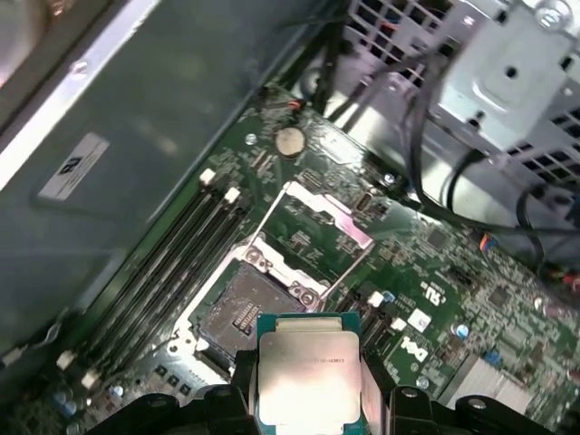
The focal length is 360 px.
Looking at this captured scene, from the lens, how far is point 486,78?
17.5 centimetres

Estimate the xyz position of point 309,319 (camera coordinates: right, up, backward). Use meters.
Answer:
(0.009, -0.043, -0.158)

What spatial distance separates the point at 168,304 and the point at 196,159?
0.100m

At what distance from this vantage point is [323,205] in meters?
0.251

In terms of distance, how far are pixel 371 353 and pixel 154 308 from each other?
15.7 cm

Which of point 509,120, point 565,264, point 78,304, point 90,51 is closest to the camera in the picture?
point 90,51

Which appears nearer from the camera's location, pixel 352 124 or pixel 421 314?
pixel 421 314

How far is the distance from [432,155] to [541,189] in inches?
3.43

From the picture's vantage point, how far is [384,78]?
0.271m

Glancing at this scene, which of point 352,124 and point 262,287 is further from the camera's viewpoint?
point 352,124

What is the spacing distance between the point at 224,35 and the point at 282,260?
13.9 centimetres

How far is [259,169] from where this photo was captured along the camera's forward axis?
9.94 inches

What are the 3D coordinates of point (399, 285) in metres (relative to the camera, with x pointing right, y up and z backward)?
(0.076, -0.044, -0.248)

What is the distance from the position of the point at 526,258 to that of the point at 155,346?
271mm

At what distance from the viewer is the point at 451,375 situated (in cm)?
24.3

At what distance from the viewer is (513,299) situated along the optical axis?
9.76 inches

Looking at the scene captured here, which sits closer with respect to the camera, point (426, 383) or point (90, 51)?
point (90, 51)

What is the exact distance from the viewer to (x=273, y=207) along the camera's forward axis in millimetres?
249

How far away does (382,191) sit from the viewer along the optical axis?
25.3 centimetres

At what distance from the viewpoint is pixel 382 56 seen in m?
0.260

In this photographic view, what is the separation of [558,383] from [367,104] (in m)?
0.238

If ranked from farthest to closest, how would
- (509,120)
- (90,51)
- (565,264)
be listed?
(565,264), (509,120), (90,51)

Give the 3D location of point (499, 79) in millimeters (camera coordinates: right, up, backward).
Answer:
(104, 70, -175)
